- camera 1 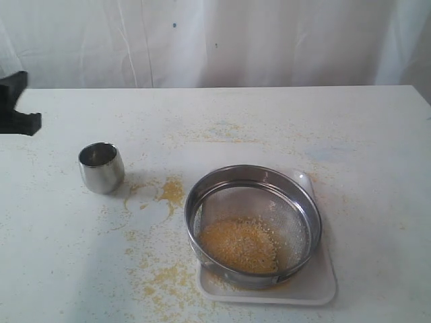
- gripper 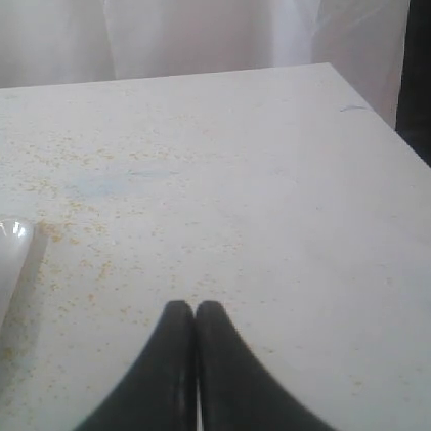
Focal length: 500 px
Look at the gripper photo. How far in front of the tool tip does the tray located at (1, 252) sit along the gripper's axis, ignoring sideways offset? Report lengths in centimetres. 26.9
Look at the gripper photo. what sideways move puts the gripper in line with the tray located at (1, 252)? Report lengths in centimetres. 14.5 left
